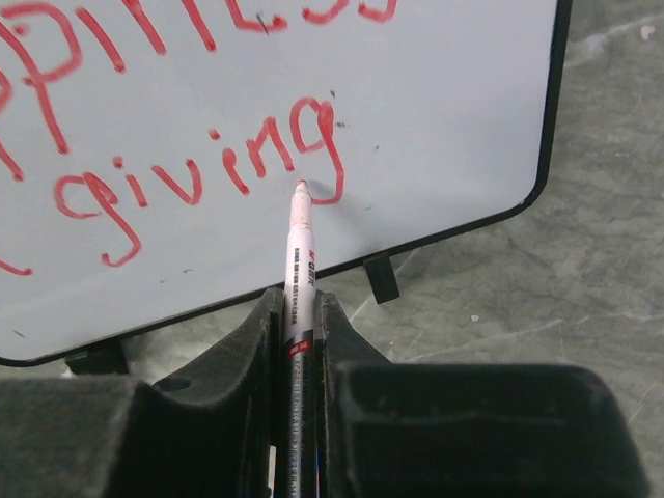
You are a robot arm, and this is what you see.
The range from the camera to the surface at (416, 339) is 24.9 cm.
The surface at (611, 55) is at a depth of 27.2 cm.
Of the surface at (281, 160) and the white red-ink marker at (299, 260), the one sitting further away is the surface at (281, 160).
